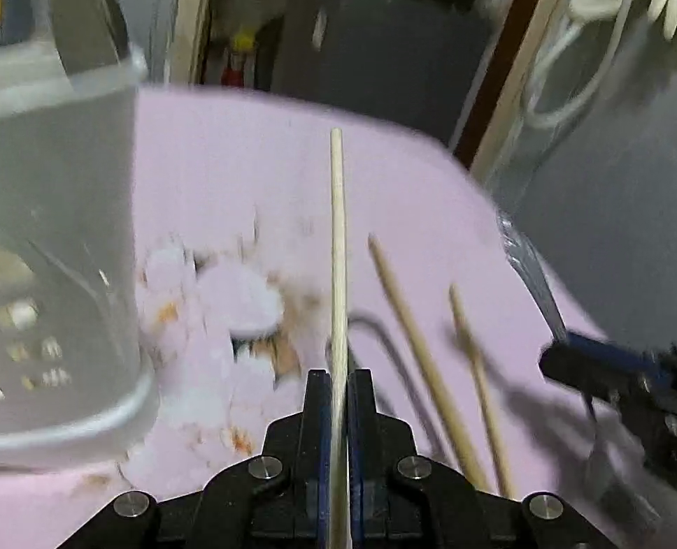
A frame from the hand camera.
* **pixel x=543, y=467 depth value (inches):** 7.1
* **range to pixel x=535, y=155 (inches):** 37.5
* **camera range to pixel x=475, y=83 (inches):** 47.4
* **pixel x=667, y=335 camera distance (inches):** 25.0
